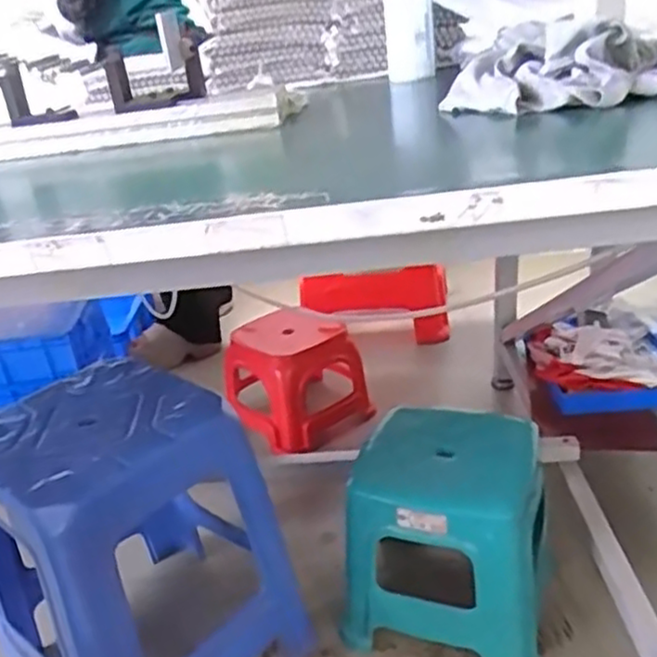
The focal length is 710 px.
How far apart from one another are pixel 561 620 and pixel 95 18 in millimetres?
1468

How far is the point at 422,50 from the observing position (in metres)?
0.892

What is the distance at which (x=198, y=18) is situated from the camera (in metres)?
1.722

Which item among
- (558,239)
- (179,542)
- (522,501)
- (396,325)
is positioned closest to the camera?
(558,239)

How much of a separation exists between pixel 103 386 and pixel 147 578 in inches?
18.46

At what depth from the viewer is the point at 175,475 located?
0.821 metres

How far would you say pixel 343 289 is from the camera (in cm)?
186.8

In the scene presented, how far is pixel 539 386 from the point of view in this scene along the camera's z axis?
1362 mm

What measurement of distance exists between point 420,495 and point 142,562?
58.7cm

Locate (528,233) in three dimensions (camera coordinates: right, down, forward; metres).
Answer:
(0.136, -0.064, 0.495)

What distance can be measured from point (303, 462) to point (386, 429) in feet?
0.765

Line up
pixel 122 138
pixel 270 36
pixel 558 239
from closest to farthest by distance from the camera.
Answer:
pixel 558 239 → pixel 122 138 → pixel 270 36

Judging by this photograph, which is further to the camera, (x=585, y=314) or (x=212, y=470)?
(x=585, y=314)

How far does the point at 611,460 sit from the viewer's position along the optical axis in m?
1.294

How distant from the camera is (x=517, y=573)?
89.7cm

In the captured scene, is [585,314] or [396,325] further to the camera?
[396,325]

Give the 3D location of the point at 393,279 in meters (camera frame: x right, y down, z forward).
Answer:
(0.169, -0.124, 1.860)

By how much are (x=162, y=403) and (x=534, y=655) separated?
62.0cm

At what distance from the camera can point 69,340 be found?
141.3 centimetres

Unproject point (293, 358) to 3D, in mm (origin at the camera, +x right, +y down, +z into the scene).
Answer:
(-72, 63, 1453)

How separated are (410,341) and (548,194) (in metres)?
1.573

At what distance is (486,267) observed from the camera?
1914mm

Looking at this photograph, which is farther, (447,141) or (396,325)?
(396,325)
